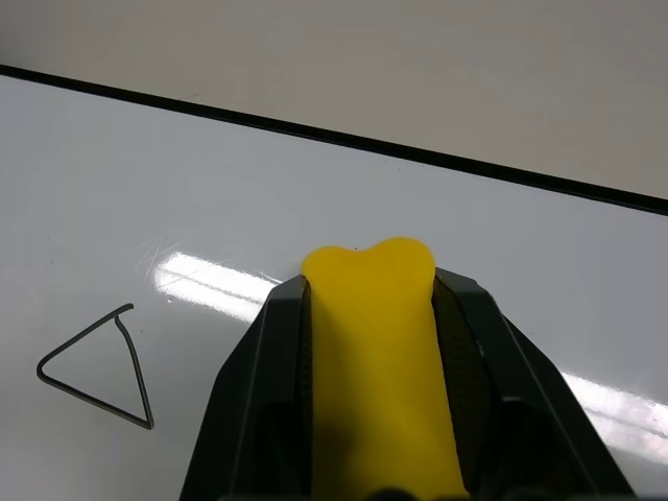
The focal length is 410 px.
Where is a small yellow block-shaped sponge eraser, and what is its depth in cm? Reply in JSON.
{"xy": [383, 435], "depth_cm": 8.0}
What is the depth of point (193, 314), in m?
0.125
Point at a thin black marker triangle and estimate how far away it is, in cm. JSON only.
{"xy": [147, 423], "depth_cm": 11.6}
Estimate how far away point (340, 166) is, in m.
0.135
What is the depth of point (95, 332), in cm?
12.8
